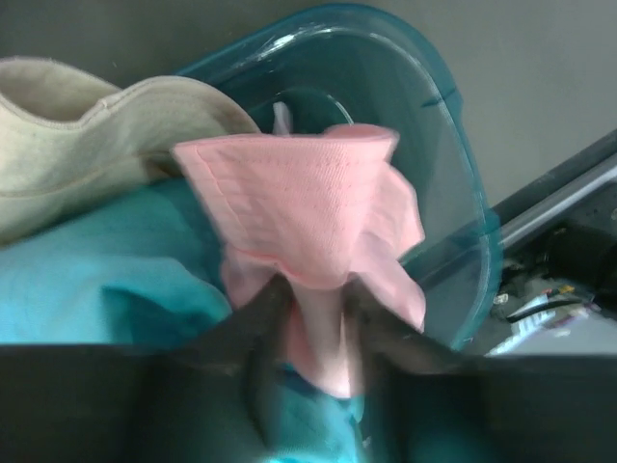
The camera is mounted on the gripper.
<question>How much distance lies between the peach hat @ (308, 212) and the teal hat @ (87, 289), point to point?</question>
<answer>0.074 m.</answer>
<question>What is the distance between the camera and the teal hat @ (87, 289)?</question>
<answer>0.117 m.</answer>
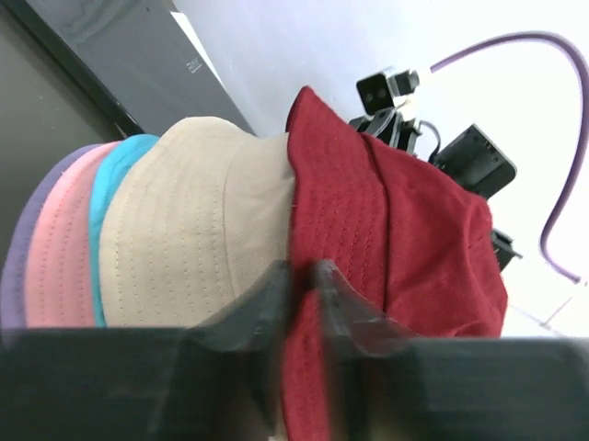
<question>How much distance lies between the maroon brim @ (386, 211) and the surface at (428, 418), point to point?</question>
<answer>0.135 m.</answer>
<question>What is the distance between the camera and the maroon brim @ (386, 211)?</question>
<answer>0.160 m.</answer>
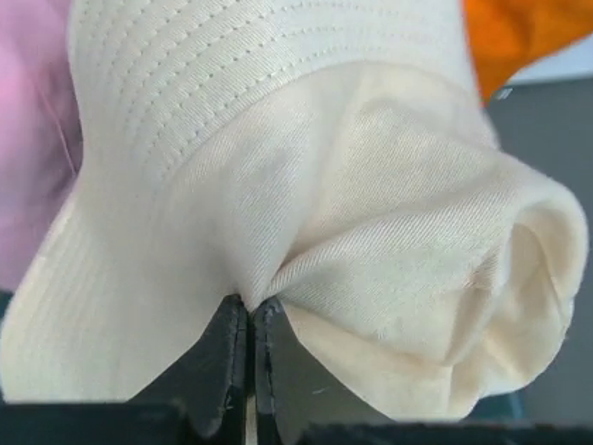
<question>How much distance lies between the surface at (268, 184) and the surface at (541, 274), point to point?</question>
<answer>0.083 m.</answer>
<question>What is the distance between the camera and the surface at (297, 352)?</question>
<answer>0.102 m.</answer>
